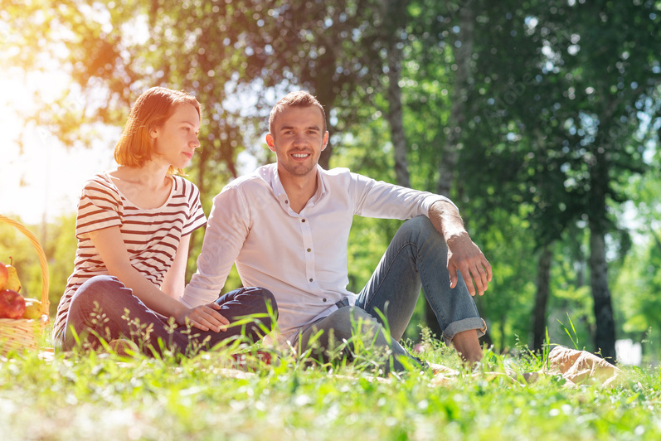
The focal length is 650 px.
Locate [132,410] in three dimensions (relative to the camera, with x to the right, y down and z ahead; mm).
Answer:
(-677, 650, 2166)

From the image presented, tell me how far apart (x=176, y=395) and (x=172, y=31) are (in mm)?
11039

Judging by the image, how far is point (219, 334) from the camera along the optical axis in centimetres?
360

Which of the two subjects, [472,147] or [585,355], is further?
[472,147]

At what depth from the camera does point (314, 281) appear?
14.2 ft

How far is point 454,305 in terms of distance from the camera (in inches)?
159

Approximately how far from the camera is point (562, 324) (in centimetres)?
450

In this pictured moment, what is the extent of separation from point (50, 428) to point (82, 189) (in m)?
2.21

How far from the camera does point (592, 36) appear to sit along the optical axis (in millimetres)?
8949

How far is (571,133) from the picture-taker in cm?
1059

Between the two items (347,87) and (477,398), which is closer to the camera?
(477,398)

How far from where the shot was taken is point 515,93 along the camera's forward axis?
10.5m

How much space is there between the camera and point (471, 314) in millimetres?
4014

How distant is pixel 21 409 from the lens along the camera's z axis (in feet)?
7.07

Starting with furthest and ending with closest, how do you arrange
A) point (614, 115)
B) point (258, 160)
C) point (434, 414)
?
point (258, 160)
point (614, 115)
point (434, 414)

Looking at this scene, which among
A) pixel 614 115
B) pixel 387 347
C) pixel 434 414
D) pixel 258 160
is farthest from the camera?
pixel 258 160

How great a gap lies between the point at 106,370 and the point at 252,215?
1.70 metres

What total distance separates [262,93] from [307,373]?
9800 mm

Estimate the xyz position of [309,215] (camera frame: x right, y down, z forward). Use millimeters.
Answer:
(-143, -36, 4426)

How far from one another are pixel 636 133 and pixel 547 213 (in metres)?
4.60

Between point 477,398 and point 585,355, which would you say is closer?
point 477,398

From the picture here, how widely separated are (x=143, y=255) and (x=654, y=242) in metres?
30.6

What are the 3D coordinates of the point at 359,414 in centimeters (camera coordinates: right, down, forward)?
(10, 69, 229)
